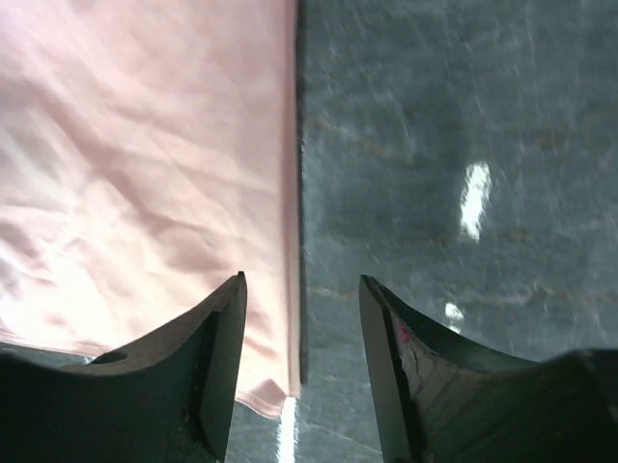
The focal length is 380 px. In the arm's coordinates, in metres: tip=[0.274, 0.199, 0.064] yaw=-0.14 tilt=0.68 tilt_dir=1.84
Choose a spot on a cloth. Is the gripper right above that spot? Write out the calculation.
Cloth: pixel (149, 187)
Going straight down, the gripper lands at: (333, 249)
Offset right in the image ≈ -0.110 m
Offset up in the image ≈ 0.029 m
Image right, in the arm's axes = (cos(yaw), sin(yaw)) = (cos(-0.14), sin(-0.14)) = (0.990, -0.140)
Image up, in the arm's axes = (-sin(yaw), cos(yaw)) = (0.140, 0.990)
Move = offset right × image right + offset up × image up = -0.110 × (0.990, -0.140) + 0.029 × (0.140, 0.990) = (-0.105, 0.044) m
Goal = tip + move = (0.274, 0.199) + (-0.105, 0.044) = (0.169, 0.243) m
Distance to move = √((-0.105)² + 0.044²) = 0.114 m
Lined up (within 0.02 m)? 0.114 ≥ 0.02, so no
